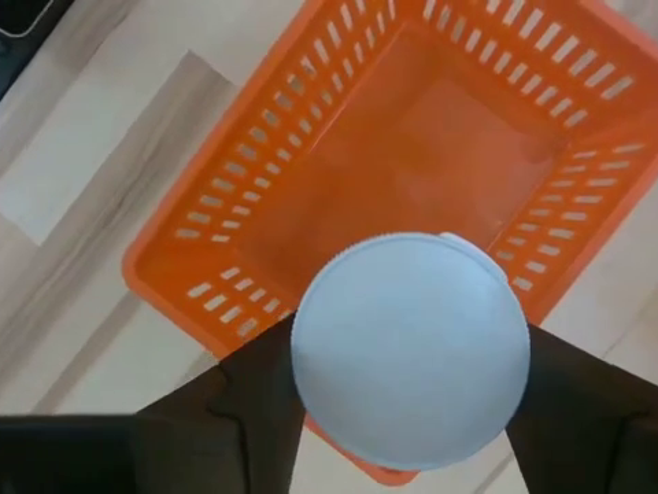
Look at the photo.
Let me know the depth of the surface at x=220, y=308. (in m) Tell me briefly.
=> In camera coordinates, the surface at x=220, y=308 has a depth of 0.15 m.
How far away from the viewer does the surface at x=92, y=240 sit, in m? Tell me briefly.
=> Seen from the camera, the surface at x=92, y=240 lies at a depth of 0.20 m.
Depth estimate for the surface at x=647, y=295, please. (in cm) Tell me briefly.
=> The surface at x=647, y=295 appears at a camera distance of 18 cm.
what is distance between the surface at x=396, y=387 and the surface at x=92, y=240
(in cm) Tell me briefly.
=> The surface at x=396, y=387 and the surface at x=92, y=240 are 17 cm apart.
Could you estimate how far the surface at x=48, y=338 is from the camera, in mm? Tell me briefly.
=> The estimated depth of the surface at x=48, y=338 from the camera is 206 mm.
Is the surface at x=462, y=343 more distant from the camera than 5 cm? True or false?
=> true
